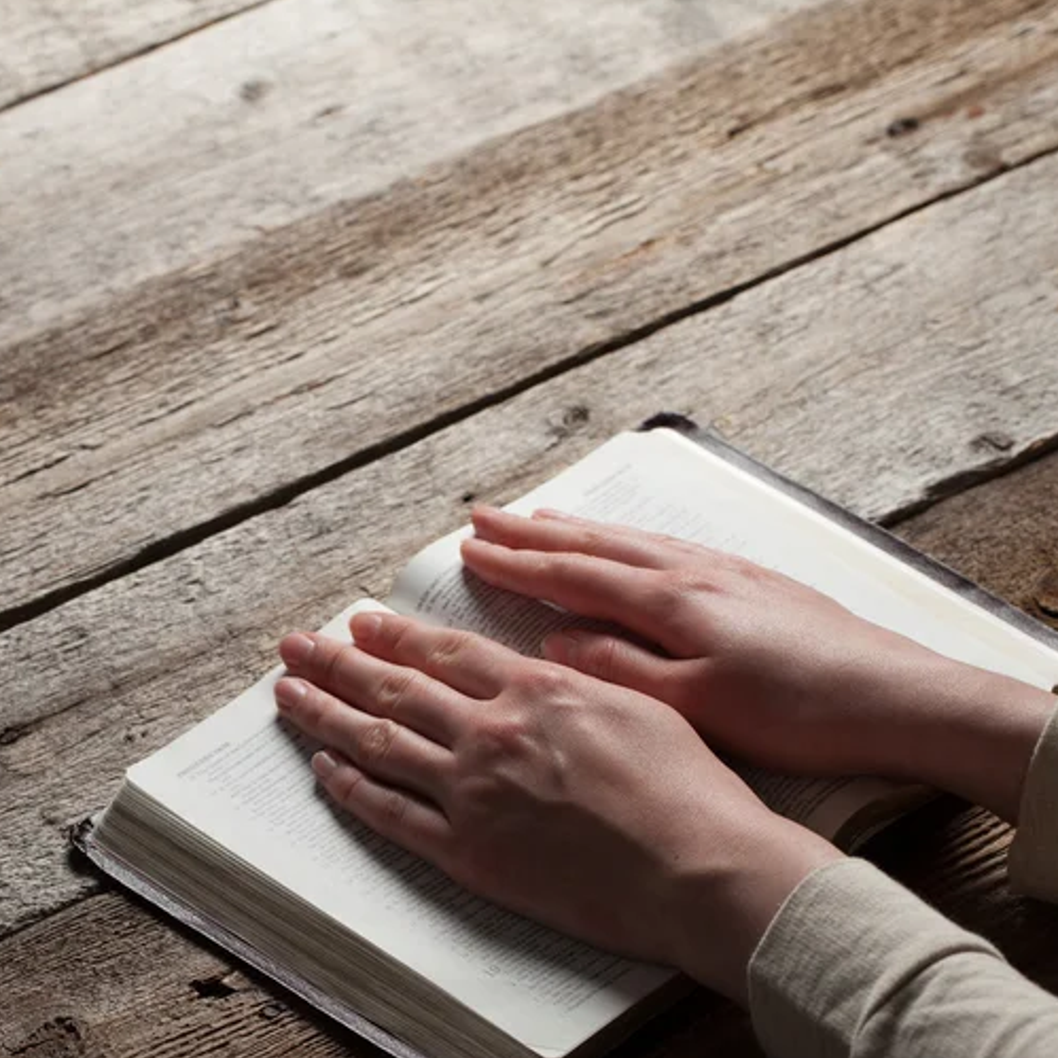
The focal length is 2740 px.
Q1. How much distance separates the camera from the open book (inches)? Reply in plain English.
A1. Looks like 34.8 inches.

Q2. Length of the open book (inches)? Reply in plain English.
A2. Looks like 10.2 inches.

